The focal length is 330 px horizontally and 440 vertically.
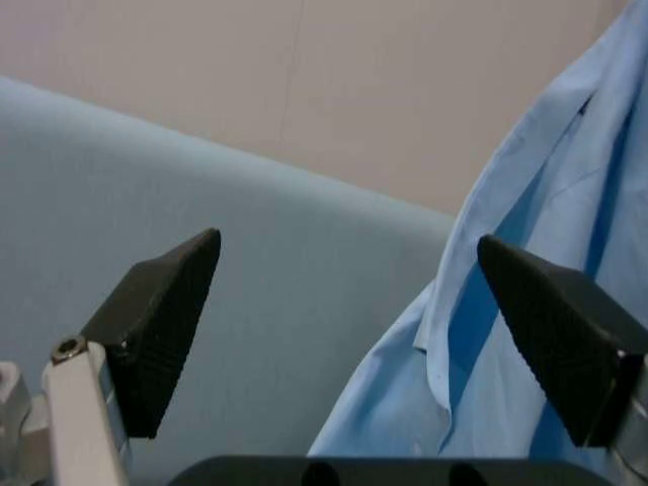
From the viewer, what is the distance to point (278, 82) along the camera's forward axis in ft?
1.919

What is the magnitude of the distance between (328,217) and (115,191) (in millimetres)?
305

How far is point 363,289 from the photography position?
57.2cm

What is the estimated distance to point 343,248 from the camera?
21.84 inches

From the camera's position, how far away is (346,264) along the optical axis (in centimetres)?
55.9

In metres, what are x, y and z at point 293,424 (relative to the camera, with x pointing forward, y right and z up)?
(0.556, -0.046, -0.229)

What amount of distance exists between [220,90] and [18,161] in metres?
0.281

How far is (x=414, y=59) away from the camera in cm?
65.6

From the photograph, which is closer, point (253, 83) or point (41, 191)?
point (41, 191)

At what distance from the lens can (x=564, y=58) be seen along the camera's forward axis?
77.2 cm

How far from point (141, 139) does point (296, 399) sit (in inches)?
14.95

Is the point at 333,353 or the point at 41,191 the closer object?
the point at 41,191

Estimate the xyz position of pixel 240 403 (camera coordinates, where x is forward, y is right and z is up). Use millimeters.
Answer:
(527, -129, -192)

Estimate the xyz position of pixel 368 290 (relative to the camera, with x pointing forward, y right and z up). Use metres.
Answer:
(0.574, 0.083, -0.059)

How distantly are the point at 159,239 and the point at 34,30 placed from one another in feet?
0.928

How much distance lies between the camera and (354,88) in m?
0.631

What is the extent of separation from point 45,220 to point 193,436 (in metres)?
0.305

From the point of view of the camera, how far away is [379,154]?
672 mm

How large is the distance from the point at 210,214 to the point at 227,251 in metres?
0.048

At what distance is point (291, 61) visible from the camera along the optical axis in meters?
0.585

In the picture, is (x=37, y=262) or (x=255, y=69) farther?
(x=255, y=69)
